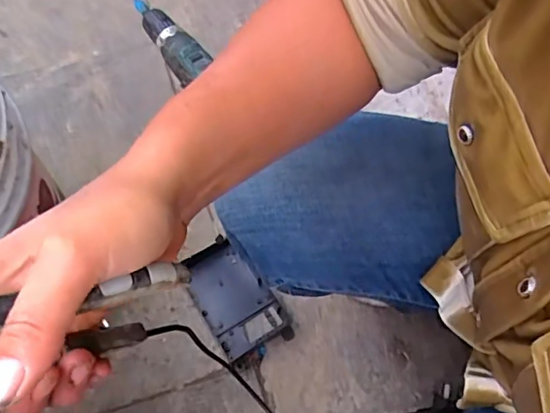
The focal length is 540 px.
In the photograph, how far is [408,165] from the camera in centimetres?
45.4

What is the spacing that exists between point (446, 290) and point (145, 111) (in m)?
0.652

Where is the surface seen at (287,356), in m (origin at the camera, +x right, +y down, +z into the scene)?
(0.017, 0.210, 0.750)

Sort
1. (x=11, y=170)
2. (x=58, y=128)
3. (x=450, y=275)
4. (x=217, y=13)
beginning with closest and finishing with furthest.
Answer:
1. (x=450, y=275)
2. (x=11, y=170)
3. (x=58, y=128)
4. (x=217, y=13)

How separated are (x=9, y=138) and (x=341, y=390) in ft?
1.694

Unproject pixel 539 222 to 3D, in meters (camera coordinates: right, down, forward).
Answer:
(0.118, 0.007, 0.240)

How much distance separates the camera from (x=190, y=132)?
24.2cm

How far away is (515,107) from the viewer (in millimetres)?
243

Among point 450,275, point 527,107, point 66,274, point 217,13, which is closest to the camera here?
point 66,274

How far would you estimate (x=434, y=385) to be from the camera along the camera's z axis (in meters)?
0.734

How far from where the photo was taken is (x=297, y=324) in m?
0.768

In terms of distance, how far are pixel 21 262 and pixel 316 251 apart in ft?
0.944

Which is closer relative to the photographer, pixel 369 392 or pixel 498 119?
pixel 498 119

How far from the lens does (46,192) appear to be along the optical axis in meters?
0.600

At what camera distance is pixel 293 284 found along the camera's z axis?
48.4 cm

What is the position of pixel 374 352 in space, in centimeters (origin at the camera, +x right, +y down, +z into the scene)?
(13.9, 20.4, 75.1)

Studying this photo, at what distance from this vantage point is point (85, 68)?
0.976 m

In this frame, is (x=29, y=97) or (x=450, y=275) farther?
(x=29, y=97)

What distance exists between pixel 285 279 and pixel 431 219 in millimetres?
137

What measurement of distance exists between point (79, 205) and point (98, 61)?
0.851m

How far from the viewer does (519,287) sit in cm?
26.9

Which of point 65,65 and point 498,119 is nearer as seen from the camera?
point 498,119
